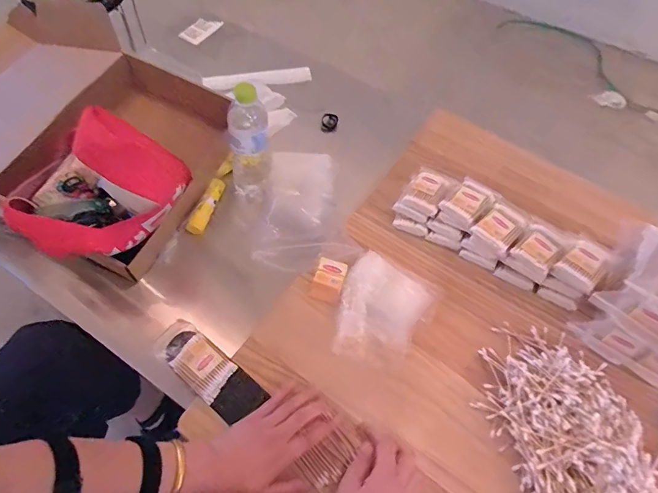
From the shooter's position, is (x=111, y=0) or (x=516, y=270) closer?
(x=516, y=270)

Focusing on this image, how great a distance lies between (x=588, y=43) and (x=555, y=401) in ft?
6.336

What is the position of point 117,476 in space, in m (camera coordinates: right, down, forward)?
(-0.197, 0.214, 0.367)

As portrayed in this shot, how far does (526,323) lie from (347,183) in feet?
1.871

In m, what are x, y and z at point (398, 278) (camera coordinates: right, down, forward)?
(0.102, 0.047, 0.626)

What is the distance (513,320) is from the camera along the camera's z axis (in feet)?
2.244

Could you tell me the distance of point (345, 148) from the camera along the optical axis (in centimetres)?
105.0

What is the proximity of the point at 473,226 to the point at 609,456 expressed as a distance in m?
0.331

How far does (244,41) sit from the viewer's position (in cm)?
162.0

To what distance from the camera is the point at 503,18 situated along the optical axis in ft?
6.268

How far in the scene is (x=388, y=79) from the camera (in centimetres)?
205.9

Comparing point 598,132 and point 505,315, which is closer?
point 505,315

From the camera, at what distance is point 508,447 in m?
0.556

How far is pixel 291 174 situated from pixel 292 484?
486 mm

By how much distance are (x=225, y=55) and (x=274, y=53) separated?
27.3 centimetres

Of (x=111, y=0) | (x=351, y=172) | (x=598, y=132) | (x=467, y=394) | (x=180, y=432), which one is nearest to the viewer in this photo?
(x=180, y=432)

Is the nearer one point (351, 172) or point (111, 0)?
point (351, 172)

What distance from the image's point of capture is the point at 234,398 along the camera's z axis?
0.559 meters

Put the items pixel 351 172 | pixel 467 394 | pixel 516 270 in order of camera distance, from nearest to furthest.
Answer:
pixel 467 394
pixel 516 270
pixel 351 172

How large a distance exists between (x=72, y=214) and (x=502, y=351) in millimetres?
657

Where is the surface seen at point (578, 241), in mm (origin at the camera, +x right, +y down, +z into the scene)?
(379, -8, 668)

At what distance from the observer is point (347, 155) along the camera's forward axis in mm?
1058

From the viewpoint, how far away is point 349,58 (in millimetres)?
1988
